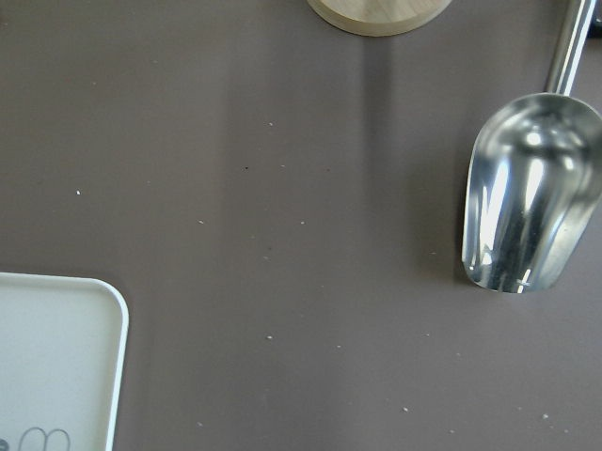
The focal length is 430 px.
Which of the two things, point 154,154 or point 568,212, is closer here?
point 568,212

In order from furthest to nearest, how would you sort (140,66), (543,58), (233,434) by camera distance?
(140,66)
(543,58)
(233,434)

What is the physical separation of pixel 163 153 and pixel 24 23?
7.78 inches

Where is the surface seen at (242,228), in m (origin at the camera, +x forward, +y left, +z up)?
(0.363, 0.050, -0.004)

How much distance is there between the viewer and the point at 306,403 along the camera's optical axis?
1.103ft

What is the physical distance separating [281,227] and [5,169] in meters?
0.257

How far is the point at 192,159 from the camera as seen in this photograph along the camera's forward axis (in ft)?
1.235

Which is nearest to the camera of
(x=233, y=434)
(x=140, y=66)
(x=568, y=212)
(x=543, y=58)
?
(x=568, y=212)

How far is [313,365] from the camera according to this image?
340mm

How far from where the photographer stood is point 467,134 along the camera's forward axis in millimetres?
360

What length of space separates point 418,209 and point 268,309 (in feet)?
0.477

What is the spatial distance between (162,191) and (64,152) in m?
0.100

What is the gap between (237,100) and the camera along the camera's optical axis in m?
0.382

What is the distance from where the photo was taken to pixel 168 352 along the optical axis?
351mm

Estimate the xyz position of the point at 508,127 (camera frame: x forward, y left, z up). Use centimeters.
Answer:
(32.0, -15.2, 7.1)

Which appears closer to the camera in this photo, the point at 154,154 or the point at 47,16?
the point at 154,154

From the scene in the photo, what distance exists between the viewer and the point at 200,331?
352 millimetres

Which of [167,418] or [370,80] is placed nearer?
[167,418]

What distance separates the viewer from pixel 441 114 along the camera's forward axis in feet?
1.196

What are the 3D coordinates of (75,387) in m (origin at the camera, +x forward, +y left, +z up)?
(0.351, 0.183, -0.132)

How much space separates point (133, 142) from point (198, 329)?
173 mm

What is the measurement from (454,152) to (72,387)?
365 millimetres

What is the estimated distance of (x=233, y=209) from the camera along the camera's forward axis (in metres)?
0.366
